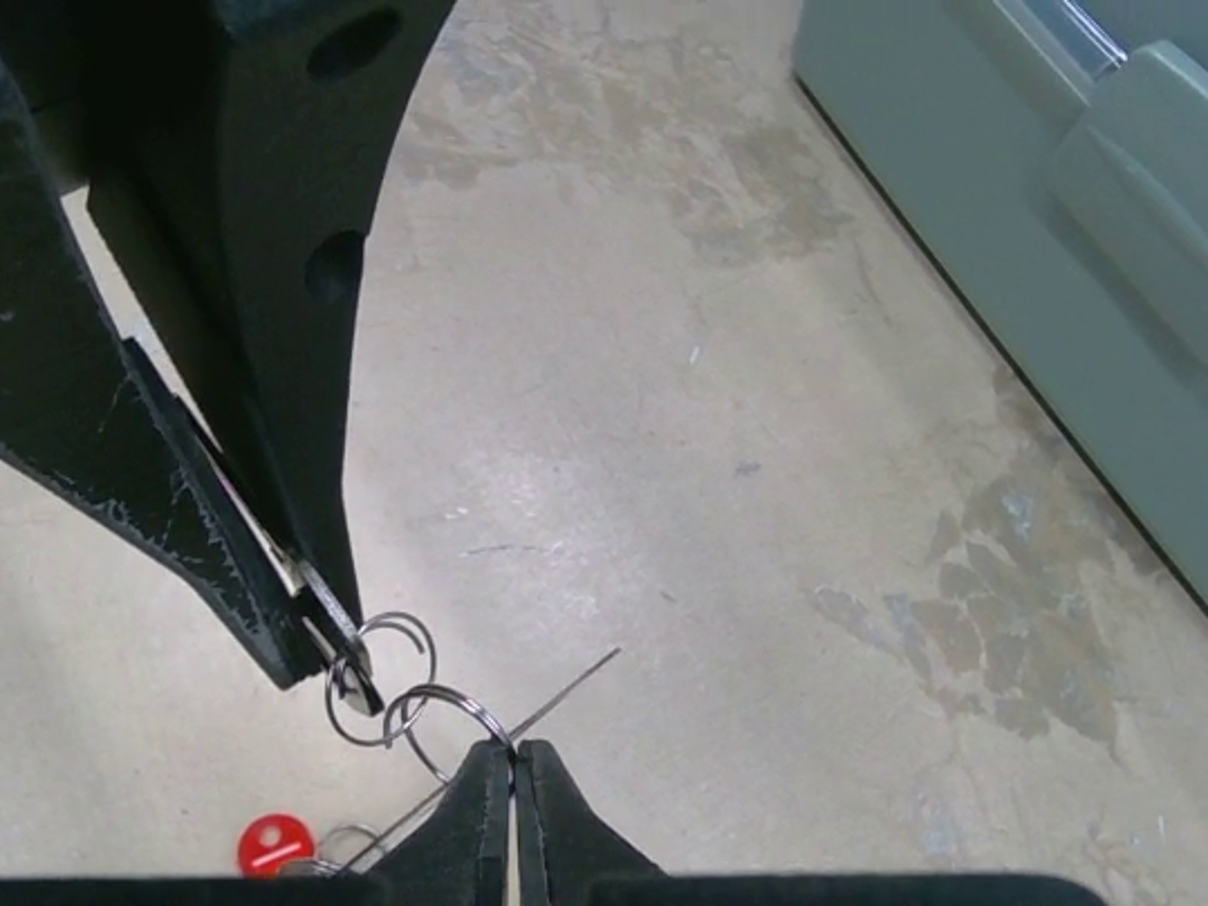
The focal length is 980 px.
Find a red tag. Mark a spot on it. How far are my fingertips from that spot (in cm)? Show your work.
Where the fingertips would meet: at (514, 724), depth ≈ 14.8 cm
Red tag: at (274, 842), depth ≈ 29.1 cm
Ahead = object depth − fingertip depth = 29.1 − 14.8 = 14.3 cm
Right of the fingertips ≈ -7.4 cm
Down from the fingertips ≈ 6.1 cm
Straight-line distance = √(ahead² + right² + down²) = √(14.3² + (-7.4)² + 6.1²) = 17.2 cm
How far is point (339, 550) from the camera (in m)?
0.137
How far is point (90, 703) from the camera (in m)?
0.304
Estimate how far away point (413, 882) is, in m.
0.083
